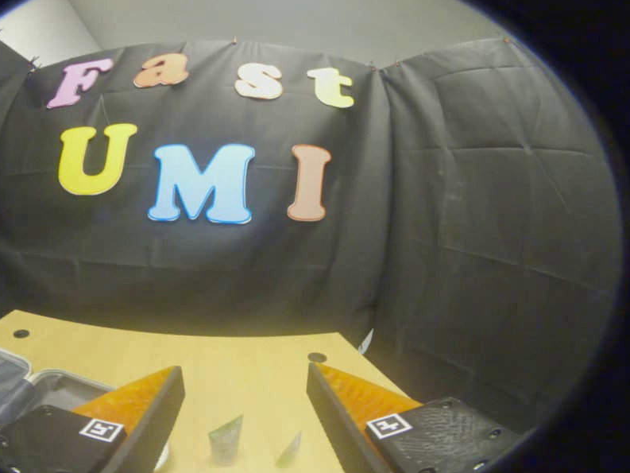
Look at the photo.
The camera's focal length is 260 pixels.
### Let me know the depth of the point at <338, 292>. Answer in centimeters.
~92.6 cm

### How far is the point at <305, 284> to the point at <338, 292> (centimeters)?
~14.0 cm

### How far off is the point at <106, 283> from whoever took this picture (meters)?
~0.616 m

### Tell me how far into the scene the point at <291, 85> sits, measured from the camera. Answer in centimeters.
~81.9 cm

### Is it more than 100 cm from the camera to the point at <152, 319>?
no

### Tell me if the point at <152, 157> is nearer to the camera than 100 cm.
yes

